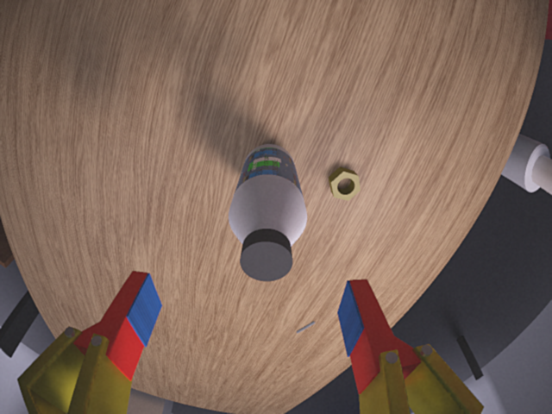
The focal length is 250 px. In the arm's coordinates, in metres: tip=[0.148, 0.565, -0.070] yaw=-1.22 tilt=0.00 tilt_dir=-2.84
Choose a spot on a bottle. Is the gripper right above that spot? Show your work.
Bottle: pixel (267, 212)
Where the gripper would land: (250, 258)
Offset right in the picture ~ 0.009 m
Offset up in the picture ~ 0.015 m
Picture right, in the arm's axes = (cos(yaw), sin(yaw)) = (cos(-1.22), sin(-1.22)) = (0.344, -0.939)
Picture up, in the arm's axes = (-sin(yaw), cos(yaw)) = (0.939, 0.344)
Move = offset right * picture right + offset up * picture up = 0.009 * (0.344, -0.939) + 0.015 * (0.939, 0.344) = (0.017, -0.003) m
Target = tip + move = (0.148, 0.565) + (0.017, -0.003) = (0.165, 0.562) m
Length of the move = sqrt(0.017**2 + (-0.003)**2) = 0.017 m
Lined up (within 0.02 m)? 0.017 < 0.02, so yes
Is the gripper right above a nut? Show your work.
Nut: pixel (348, 190)
Where the gripper would land: (250, 258)
Offset right in the picture ~ 0.101 m
Offset up in the picture ~ -0.023 m (measured in the arm's xy plane; from this camera angle, the point appears above the landing spot)
Picture right, in the arm's axes = (cos(yaw), sin(yaw)) = (cos(-1.22), sin(-1.22)) = (0.344, -0.939)
Picture up, in the arm's axes = (-sin(yaw), cos(yaw)) = (0.939, 0.344)
Move = offset right * picture right + offset up * picture up = 0.101 * (0.344, -0.939) + (-0.023) * (0.939, 0.344) = (0.013, -0.103) m
Target = tip + move = (0.148, 0.565) + (0.013, -0.103) = (0.161, 0.462) m
Length of the move = sqrt(0.013**2 + (-0.103)**2) = 0.104 m
Lined up (within 0.02 m)? 0.104 >= 0.02, so no
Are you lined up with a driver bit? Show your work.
Driver bit: pixel (305, 327)
Where the gripper would land: (250, 258)
Offset right in the picture ~ 0.080 m
Offset up in the picture ~ -0.297 m
Picture right, in the arm's axes = (cos(yaw), sin(yaw)) = (cos(-1.22), sin(-1.22)) = (0.344, -0.939)
Picture up, in the arm's axes = (-sin(yaw), cos(yaw)) = (0.939, 0.344)
Move = offset right * picture right + offset up * picture up = 0.080 * (0.344, -0.939) + (-0.297) * (0.939, 0.344) = (-0.251, -0.177) m
Target = tip + move = (0.148, 0.565) + (-0.251, -0.177) = (-0.103, 0.388) m
Length of the move = sqrt((-0.251)**2 + (-0.177)**2) = 0.307 m
Lined up (within 0.02 m)? 0.307 >= 0.02, so no
